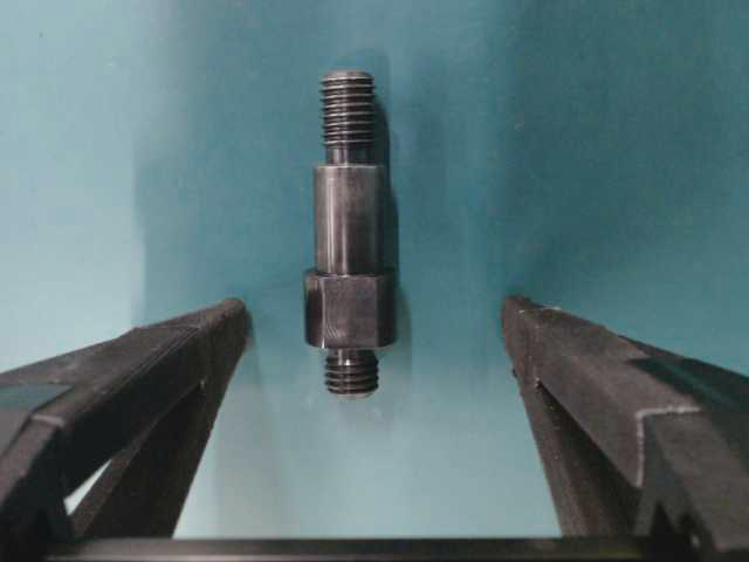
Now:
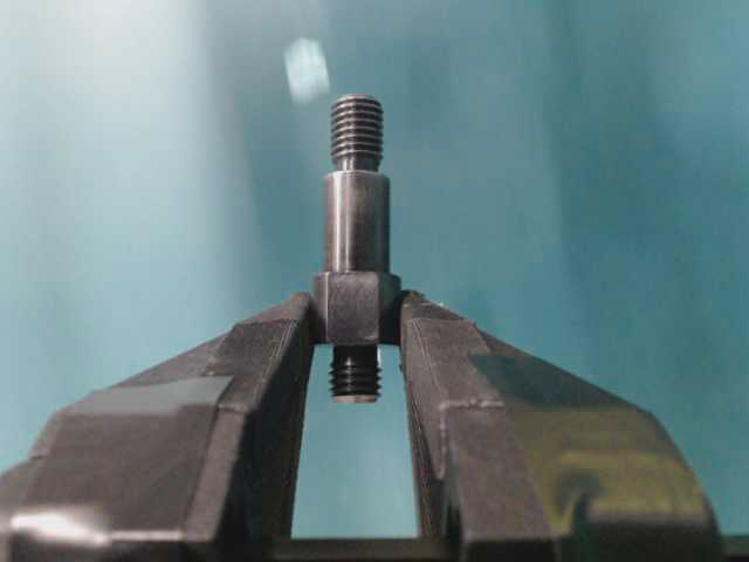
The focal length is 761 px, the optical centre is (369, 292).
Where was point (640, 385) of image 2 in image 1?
[699, 323]
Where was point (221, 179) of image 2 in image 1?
out of view
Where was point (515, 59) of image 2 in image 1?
out of view
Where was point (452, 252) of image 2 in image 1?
[505, 110]
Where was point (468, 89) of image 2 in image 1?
out of view
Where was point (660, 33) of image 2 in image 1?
out of view
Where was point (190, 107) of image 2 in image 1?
out of view
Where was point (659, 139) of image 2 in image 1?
out of view
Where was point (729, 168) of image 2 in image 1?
out of view
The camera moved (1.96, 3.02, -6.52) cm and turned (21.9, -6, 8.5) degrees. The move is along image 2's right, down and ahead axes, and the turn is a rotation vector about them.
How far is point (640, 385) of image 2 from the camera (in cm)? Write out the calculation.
In image 1: (699, 323)
Lens distortion: small
Corrected for the turn = (699, 323) rotated by (-21.9, 6, -8.5) degrees = (857, 579)
Disparity in x = 857 − 640 = 217 px
Pixels from centre = 857 − 369 = 488 px
Depth = (focal length × move right − pixels from centre × move ahead) / disparity = (761 × 1.96 − 488 × (-6.52)) / 217 = (1491.56 − (-3181.76)) / 217 = 4673.32 / 217 = 21.5 cm
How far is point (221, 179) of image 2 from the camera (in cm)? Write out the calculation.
In image 1: out of view, so can't triangulate
Depth ≈ 23.4 cm
